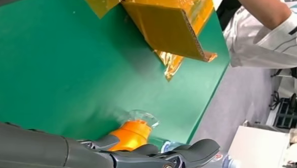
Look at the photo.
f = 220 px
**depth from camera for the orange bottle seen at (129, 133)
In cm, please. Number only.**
41.7

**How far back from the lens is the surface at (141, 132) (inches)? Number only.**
16.9

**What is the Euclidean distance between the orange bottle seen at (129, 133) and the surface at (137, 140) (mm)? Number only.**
20

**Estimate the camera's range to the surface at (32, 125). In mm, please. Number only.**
313

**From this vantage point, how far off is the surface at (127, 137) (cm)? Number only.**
41.3

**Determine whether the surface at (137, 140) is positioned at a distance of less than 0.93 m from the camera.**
yes

